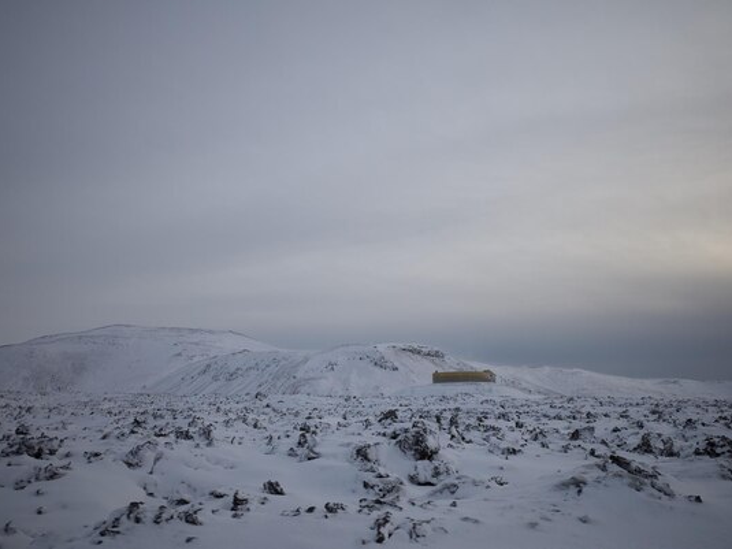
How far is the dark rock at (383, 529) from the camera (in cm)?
492.6
